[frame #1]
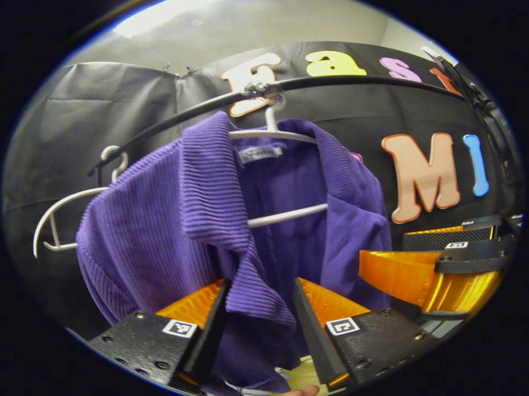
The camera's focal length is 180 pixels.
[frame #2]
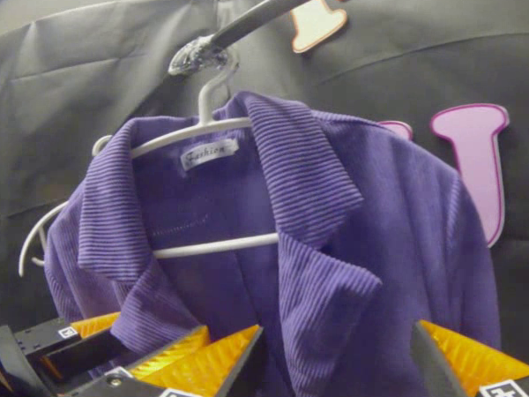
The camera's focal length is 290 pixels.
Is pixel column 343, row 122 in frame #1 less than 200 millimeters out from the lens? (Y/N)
N.
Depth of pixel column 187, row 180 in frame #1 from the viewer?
92 millimeters.
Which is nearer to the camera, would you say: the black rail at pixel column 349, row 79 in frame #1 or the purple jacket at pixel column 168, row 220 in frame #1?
The purple jacket.
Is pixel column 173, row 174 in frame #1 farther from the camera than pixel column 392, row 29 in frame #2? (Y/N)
N.
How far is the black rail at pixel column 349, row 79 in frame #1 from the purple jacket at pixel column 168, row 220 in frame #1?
255 millimeters.
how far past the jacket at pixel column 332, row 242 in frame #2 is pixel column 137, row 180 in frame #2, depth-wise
45 millimeters.
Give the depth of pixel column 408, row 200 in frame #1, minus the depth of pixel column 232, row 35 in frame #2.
213 millimeters.
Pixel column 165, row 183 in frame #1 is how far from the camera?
104 millimeters.
